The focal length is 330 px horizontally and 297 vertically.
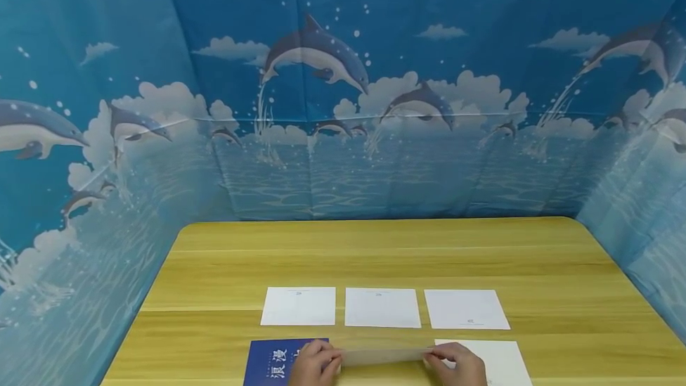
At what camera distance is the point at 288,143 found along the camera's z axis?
2.333 ft

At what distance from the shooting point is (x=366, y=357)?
1.811ft

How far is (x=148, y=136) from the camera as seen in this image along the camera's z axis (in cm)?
65.1

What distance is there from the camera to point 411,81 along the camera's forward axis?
2.097 feet

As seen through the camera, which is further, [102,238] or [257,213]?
[257,213]

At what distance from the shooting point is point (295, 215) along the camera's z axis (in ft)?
2.81

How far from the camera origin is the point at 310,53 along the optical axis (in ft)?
1.95

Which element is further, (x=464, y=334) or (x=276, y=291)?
(x=276, y=291)

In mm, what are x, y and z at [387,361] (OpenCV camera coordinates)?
(75, 315, 546)

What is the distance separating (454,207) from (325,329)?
0.48 m

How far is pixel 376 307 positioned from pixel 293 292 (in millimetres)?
174

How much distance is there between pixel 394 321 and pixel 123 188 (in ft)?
1.88

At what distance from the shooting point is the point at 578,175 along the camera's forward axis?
0.80 meters

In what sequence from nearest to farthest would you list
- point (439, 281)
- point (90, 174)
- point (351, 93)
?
point (90, 174), point (351, 93), point (439, 281)

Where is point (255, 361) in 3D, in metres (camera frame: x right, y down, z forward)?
(-0.152, 0.327, 0.560)

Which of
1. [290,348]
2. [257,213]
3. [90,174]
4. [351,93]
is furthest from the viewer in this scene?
[257,213]

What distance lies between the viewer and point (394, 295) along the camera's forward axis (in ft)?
2.22

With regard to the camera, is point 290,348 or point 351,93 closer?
point 290,348

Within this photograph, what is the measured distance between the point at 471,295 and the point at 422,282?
0.10 metres

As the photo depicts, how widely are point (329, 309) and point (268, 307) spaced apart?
0.12 m

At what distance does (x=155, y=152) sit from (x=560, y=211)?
0.97 metres

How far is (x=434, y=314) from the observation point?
2.089 ft

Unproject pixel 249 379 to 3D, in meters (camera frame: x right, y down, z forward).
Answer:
(-0.156, 0.346, 0.534)
